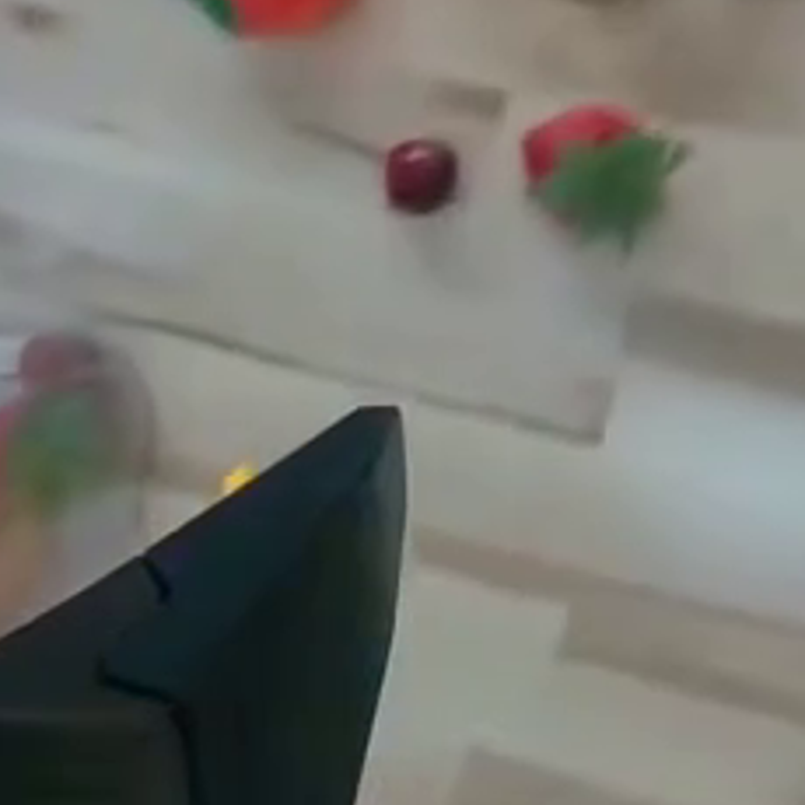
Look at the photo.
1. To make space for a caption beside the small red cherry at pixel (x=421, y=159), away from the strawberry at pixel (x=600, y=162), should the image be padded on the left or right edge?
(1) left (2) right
1
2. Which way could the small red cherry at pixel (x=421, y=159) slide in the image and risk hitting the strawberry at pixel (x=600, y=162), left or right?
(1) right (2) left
1
